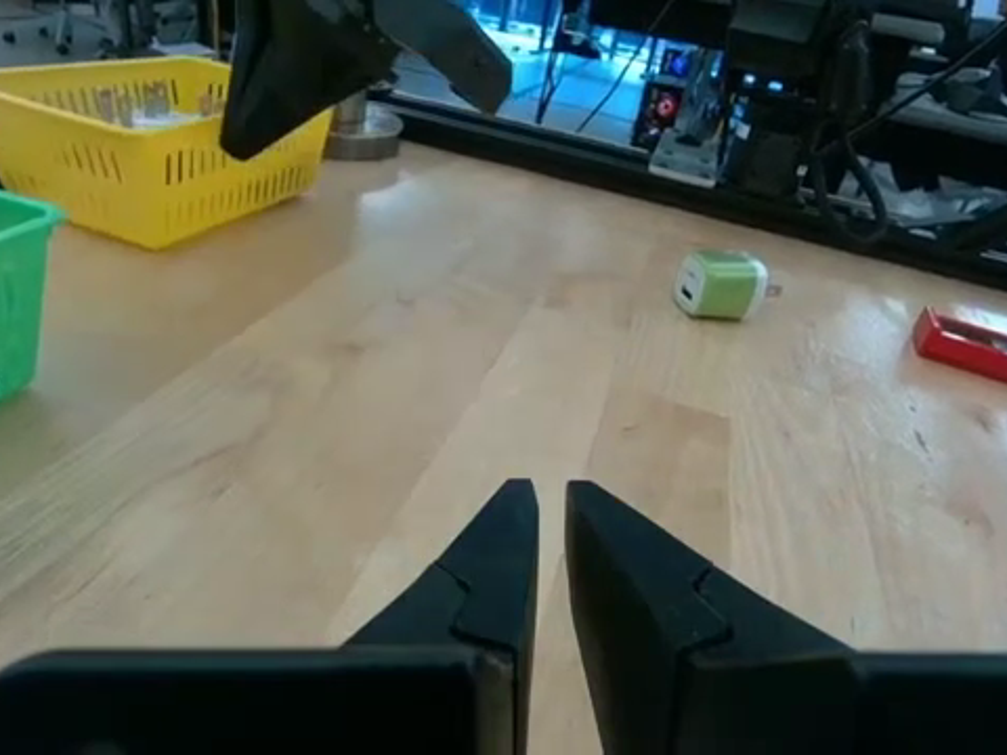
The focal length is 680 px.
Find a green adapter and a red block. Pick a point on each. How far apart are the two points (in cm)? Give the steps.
Green adapter: at (720, 284), depth ≈ 33.2 cm
Red block: at (989, 349), depth ≈ 33.8 cm
Gap in the image plane ≈ 14.1 cm
Depth gap = 33.8 − 33.2 = 0.6 cm
Straight-line distance = √(gap in the image plane² + depth gap²) = √(14.1² + 0.6²) = 14.1 cm
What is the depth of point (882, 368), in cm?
33.2
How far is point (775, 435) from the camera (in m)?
0.264
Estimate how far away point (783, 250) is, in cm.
46.5
